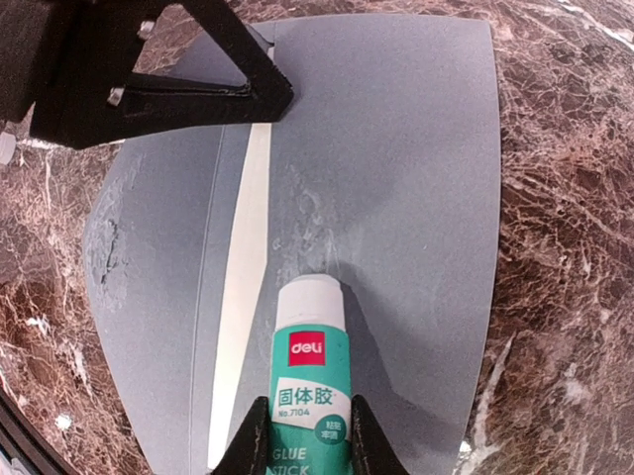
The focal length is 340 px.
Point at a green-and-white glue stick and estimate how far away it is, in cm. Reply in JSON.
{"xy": [311, 391], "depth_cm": 7.9}
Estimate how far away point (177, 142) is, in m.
0.141
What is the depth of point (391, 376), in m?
0.110
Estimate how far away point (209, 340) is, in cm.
12.7
